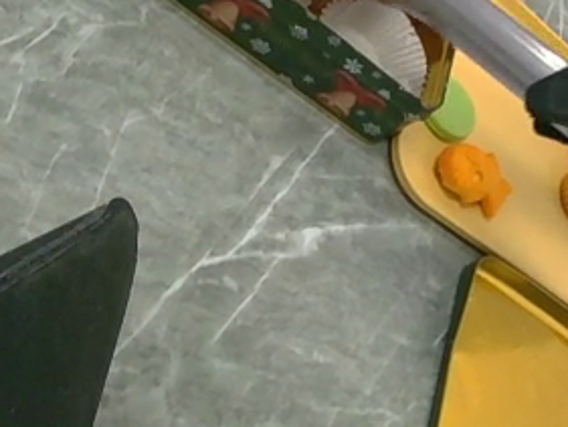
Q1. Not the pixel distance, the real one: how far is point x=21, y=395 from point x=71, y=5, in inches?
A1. 11.9

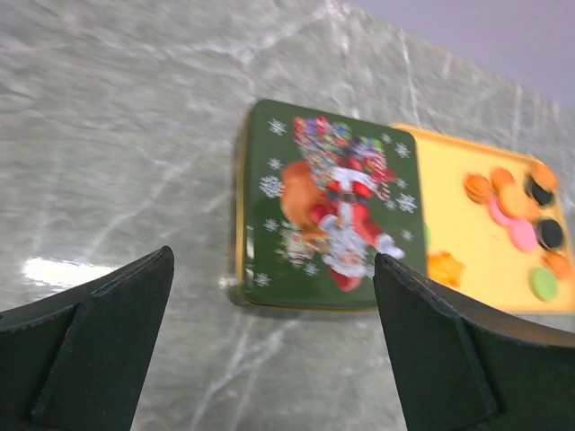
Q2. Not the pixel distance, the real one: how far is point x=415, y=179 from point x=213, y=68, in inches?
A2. 9.2

